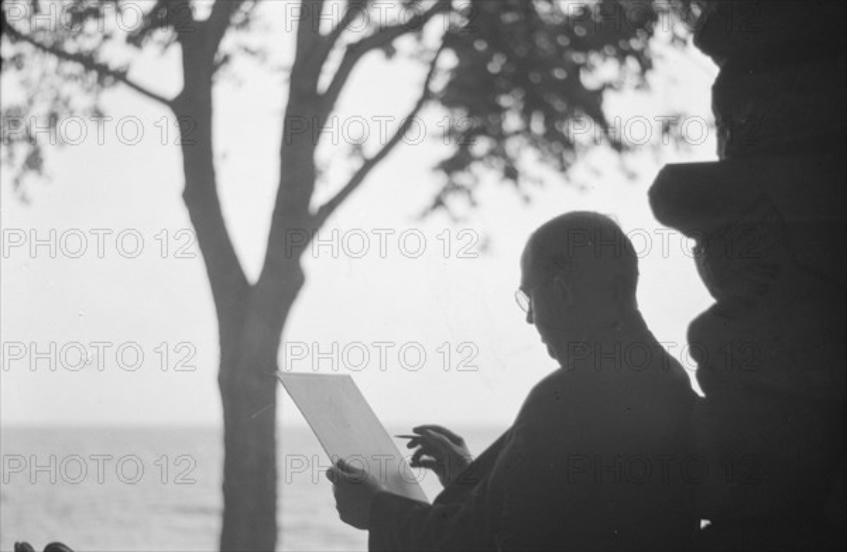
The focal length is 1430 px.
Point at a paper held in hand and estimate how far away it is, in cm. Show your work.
Pixel: (350, 428)
Opposite edges: (277, 372), (427, 501)
Apparent size = √((427 - 277)² + (501 - 372)²) = 198 px
Real size ≈ 32.0 cm
Distance = focal length · real size / apparent size = 1430 · 32.0 / 198 = 231.1 cm
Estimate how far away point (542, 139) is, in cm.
272.0
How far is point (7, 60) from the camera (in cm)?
278.0
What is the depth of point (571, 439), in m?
2.204
